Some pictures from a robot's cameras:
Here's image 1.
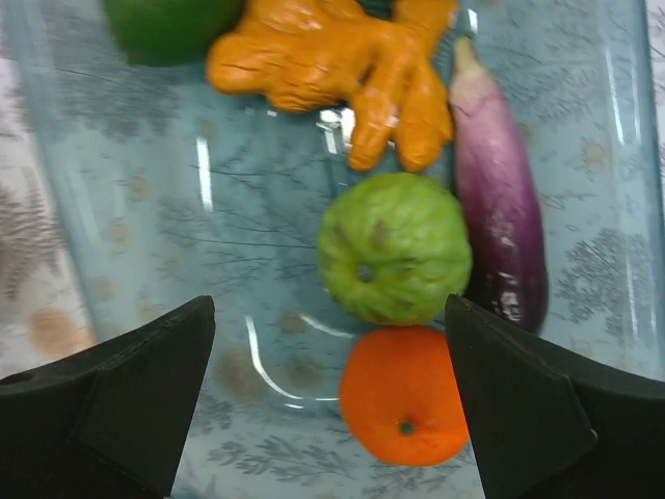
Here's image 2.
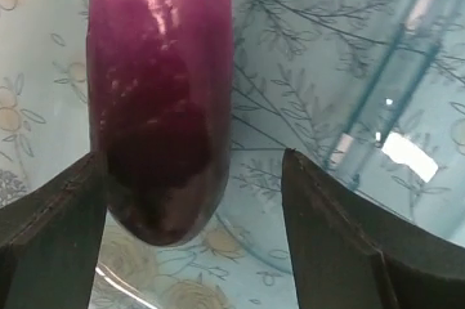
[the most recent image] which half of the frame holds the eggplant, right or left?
Left
